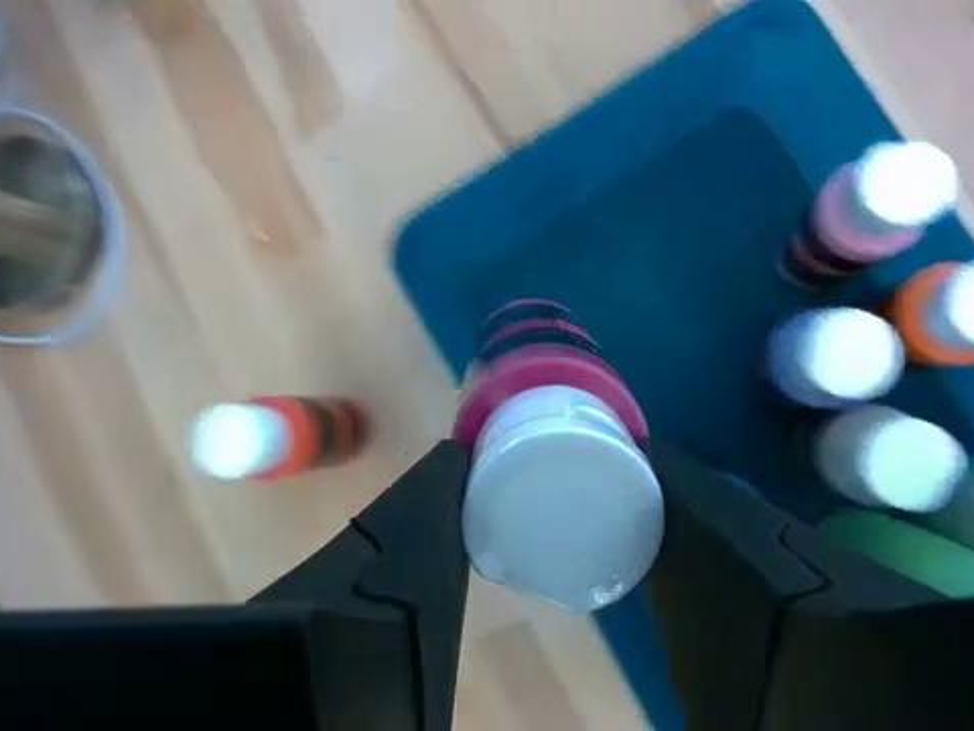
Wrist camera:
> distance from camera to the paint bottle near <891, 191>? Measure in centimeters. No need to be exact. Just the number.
20
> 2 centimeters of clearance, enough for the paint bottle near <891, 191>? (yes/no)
No.
